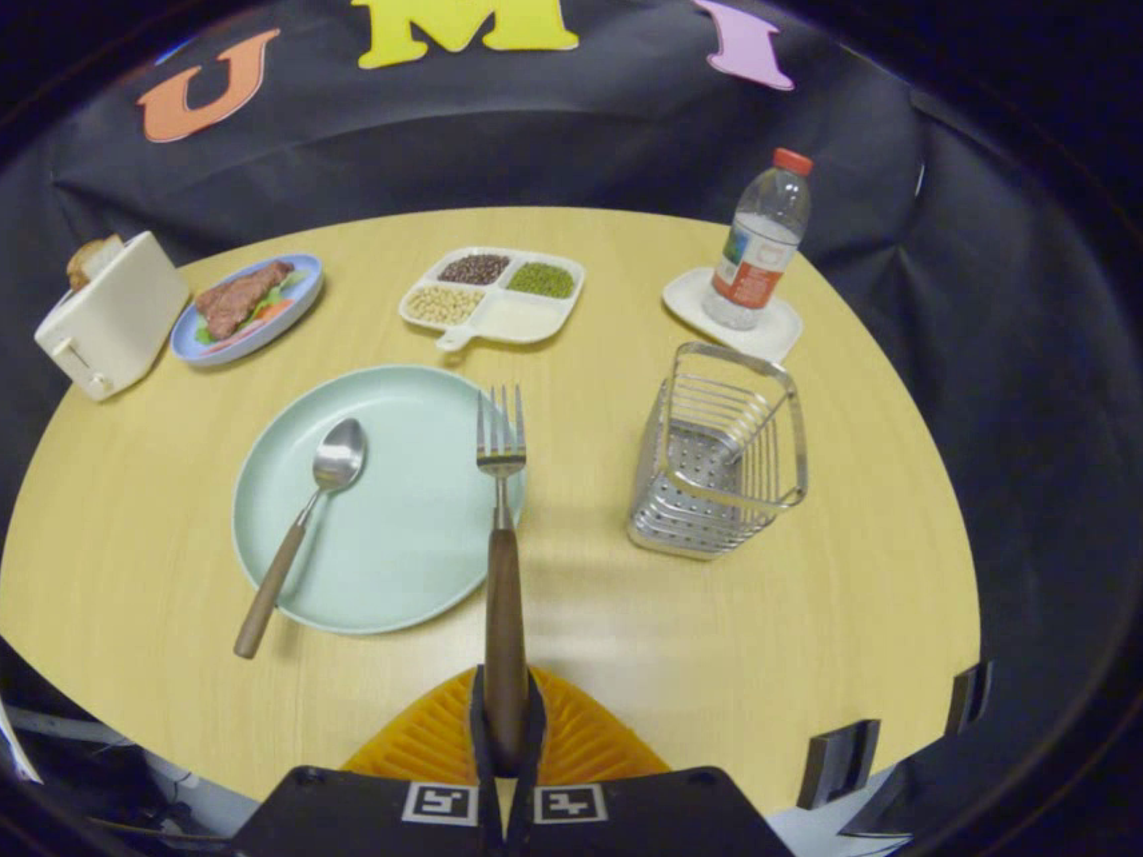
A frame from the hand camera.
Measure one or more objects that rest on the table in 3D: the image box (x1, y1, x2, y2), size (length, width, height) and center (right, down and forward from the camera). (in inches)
- light green plate: [232, 366, 494, 634], [8.5, 7.3, 1.1], [-5.8, 1.6, 10.3] in

